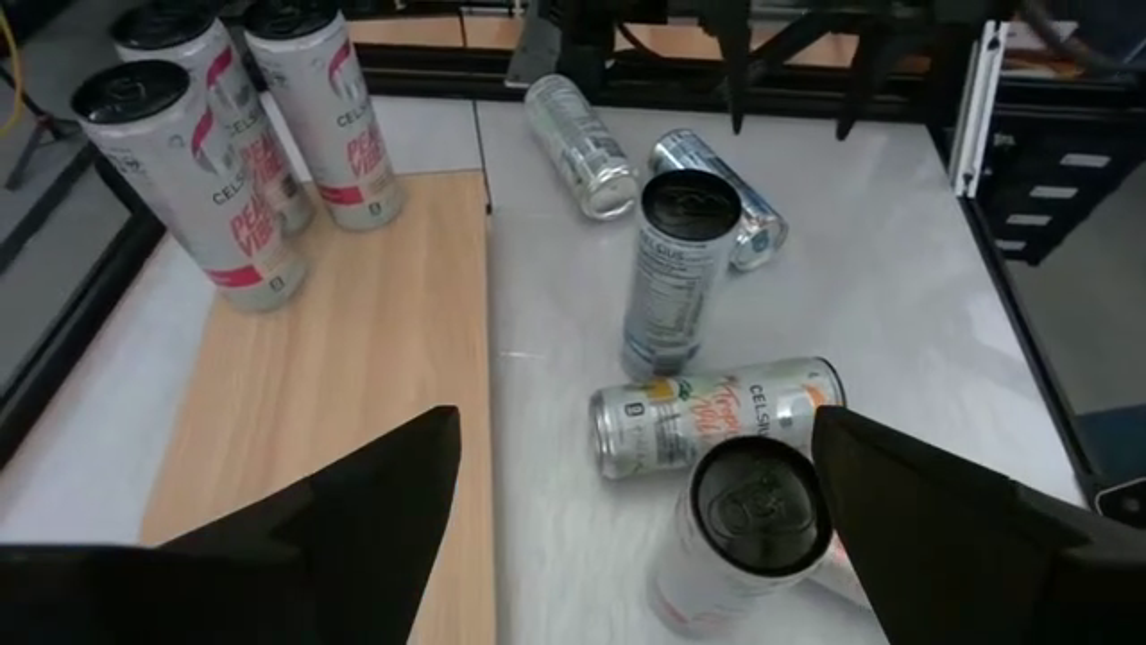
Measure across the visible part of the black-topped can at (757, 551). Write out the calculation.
Real size ≈ 5.1 cm
Edge pixels: (676, 511), (806, 576)
Size in pixels = sqrt((806 - 676)^2 + (576 - 511)^2) = 145 px
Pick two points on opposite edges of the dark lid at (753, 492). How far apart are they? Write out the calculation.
Real size ≈ 5.2 cm
Edge pixels: (735, 439), (783, 576)
Size in pixels = sqrt((783 - 735)^2 + (576 - 439)^2) = 145 px
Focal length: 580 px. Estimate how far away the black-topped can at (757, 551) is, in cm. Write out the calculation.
Distance = focal length * real size / size in pixels = 580 * 5.1 / 145 = 20.4 cm
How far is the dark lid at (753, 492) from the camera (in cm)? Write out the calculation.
Distance = focal length * real size / size in pixels = 580 * 5.2 / 145 = 20.8 cm
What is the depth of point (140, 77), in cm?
28.9
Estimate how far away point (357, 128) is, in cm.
37.9
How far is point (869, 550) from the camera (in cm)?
8.8
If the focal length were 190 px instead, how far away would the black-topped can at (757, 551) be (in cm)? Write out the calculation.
Distance = focal length * real size / size in pixels = 190 * 5.1 / 145 = 6.7 cm
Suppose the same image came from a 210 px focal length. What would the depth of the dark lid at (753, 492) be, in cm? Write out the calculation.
Distance = focal length * real size / size in pixels = 210 * 5.2 / 145 = 7.5 cm
